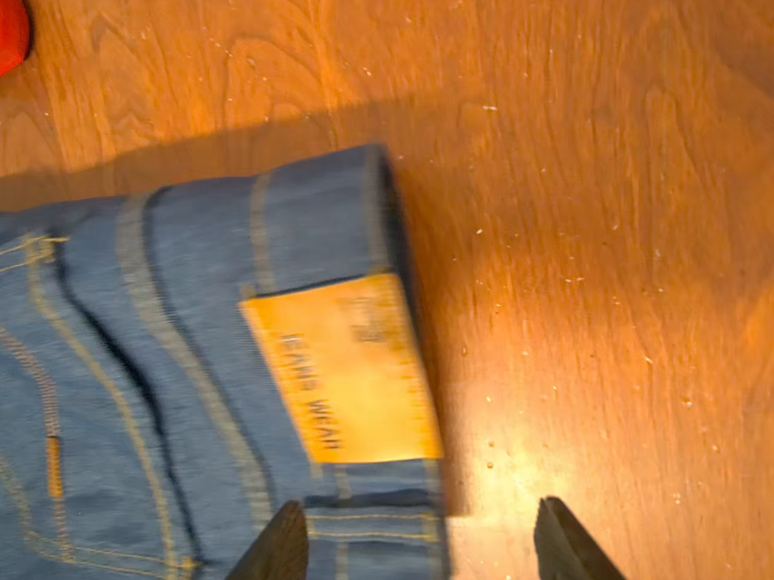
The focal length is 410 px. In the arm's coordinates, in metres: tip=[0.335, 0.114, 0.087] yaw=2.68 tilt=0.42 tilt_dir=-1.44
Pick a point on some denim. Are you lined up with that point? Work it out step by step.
Denim: pixel (86, 458)
Where the gripper would land: (465, 397)
Error right in the picture ≈ -0.183 m
Error up in the picture ≈ -0.039 m
Picture right, in the arm's axes = (cos(yaw), sin(yaw)) = (cos(2.68), sin(2.68)) = (-0.895, 0.445)
Picture up, in the arm's axes = (-sin(yaw), cos(yaw)) = (-0.445, -0.895)
Move = error right × picture right + error up × picture up = -0.183 × (-0.895, 0.445) + (-0.039) × (-0.445, -0.895) = (0.181, -0.047) m
Target = tip + move = (0.335, 0.114) + (0.181, -0.047) = (0.516, 0.067) m
Length of the move = √(0.181² + (-0.047)²) = 0.187 m
Lined up (within 0.02 m)? 0.187 ≥ 0.02, so no
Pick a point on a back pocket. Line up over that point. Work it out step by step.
Back pocket: pixel (25, 397)
Where the gripper would land: (465, 397)
Error right in the picture ≈ -0.214 m
Error up in the picture ≈ -0.012 m
Picture right, in the arm's axes = (cos(yaw), sin(yaw)) = (cos(2.68), sin(2.68)) = (-0.895, 0.445)
Picture up, in the arm's axes = (-sin(yaw), cos(yaw)) = (-0.445, -0.895)
Move = error right × picture right + error up × picture up = -0.214 × (-0.895, 0.445) + (-0.012) × (-0.445, -0.895) = (0.197, -0.084) m
Target = tip + move = (0.335, 0.114) + (0.197, -0.084) = (0.532, 0.030) m
Length of the move = √(0.197² + (-0.084)²) = 0.214 m
Lined up already (within 0.02 m)? 0.214 ≥ 0.02, so no
